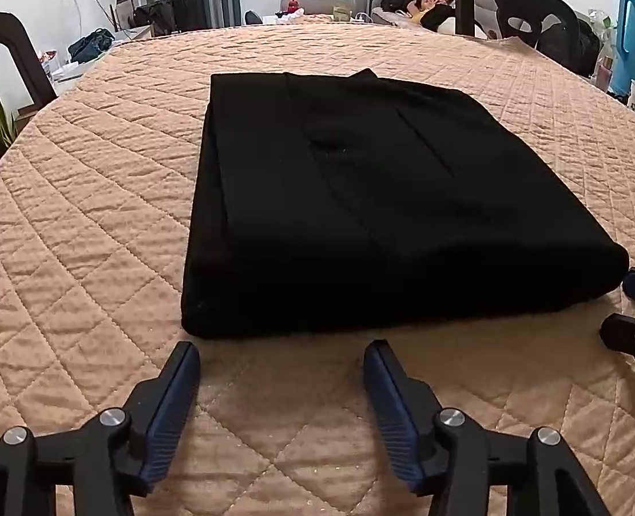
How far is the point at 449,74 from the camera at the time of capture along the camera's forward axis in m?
0.364

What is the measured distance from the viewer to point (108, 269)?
0.485 feet

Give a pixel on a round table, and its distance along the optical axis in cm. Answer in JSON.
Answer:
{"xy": [56, 263], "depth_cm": 14.7}

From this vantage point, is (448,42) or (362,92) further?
(448,42)

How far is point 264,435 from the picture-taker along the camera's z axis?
10.5 cm

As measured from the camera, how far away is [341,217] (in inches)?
4.94

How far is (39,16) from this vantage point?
1173 mm

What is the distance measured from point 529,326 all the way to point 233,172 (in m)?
0.149

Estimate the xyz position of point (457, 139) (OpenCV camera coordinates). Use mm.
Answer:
(85, -69, 190)

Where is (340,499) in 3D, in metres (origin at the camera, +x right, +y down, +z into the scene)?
(0.009, 0.075, 0.092)

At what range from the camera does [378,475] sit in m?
0.098

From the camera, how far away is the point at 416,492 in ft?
0.213

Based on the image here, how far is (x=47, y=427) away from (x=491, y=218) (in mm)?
199

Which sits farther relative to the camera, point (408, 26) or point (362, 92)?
point (408, 26)

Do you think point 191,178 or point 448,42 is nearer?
point 191,178

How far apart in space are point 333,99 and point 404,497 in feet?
0.681

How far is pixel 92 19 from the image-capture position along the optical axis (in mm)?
1795

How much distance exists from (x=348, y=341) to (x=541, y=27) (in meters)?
0.937
